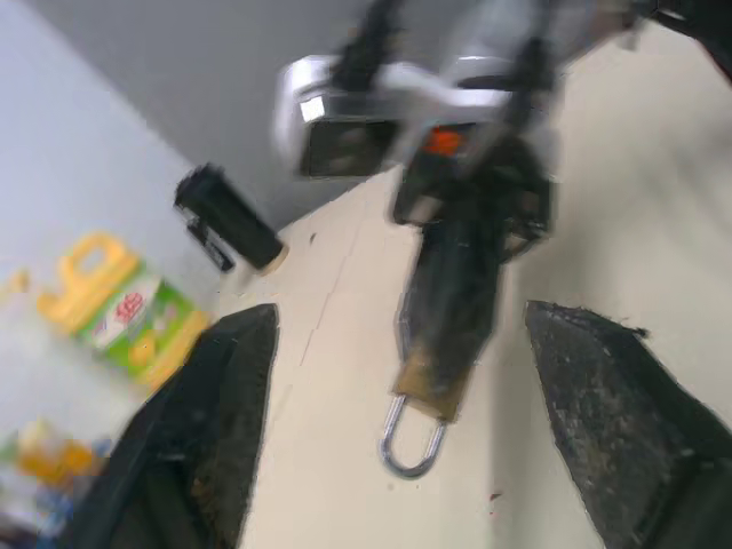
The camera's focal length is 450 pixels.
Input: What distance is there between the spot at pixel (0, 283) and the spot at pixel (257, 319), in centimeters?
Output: 58.8
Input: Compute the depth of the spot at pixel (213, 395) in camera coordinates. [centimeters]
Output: 6.5
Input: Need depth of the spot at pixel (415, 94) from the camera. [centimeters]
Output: 17.2
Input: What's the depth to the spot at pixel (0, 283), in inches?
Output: 20.4
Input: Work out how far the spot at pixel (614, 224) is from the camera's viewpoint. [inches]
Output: 11.1
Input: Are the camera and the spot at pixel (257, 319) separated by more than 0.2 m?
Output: no
